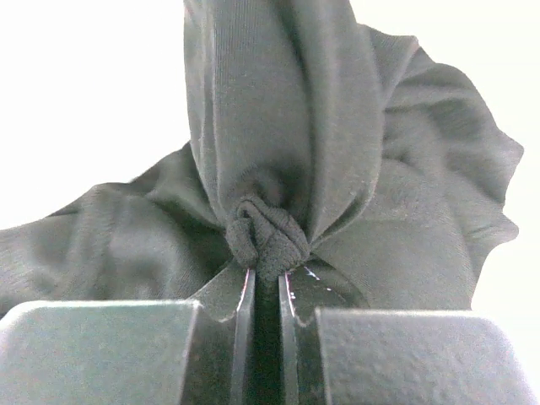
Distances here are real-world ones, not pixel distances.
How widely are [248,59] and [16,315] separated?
9.7cm

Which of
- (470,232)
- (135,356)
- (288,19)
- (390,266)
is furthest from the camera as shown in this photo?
(470,232)

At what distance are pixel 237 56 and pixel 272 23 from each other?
0.018 metres

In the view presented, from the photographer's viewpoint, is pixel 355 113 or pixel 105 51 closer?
pixel 355 113

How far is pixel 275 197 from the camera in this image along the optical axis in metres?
0.112

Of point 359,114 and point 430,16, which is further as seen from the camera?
point 430,16

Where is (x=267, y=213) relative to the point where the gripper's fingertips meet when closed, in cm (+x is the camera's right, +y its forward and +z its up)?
(0.0, -4.8, 1.5)

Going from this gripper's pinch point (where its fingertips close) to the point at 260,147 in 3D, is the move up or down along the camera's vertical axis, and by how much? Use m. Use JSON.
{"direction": "up", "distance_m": 0.038}

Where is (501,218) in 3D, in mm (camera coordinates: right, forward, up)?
(127, 179, -7)

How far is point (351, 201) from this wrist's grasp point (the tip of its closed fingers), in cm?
4.5

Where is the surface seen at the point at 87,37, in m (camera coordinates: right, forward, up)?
(-0.100, 0.178, 0.093)

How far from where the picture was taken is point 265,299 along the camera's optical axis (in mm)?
96

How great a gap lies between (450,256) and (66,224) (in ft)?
0.619

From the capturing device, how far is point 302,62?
0.379 ft

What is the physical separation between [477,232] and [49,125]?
0.246m

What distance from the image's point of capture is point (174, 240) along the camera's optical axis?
148 mm

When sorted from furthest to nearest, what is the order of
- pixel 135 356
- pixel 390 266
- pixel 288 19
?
pixel 390 266 → pixel 288 19 → pixel 135 356

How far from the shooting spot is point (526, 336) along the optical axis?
0.683 ft

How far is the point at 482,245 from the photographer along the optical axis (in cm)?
17.8

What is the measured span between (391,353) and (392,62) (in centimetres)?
14.7

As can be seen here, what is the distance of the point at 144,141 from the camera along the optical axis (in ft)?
0.616

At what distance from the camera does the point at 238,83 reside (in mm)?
107

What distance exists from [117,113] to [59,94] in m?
0.034

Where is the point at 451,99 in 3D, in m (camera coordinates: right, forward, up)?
(0.090, 0.163, 0.053)

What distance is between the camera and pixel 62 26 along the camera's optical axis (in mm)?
177

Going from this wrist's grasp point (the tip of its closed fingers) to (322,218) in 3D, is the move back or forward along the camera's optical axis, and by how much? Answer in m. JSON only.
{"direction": "back", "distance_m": 0.035}
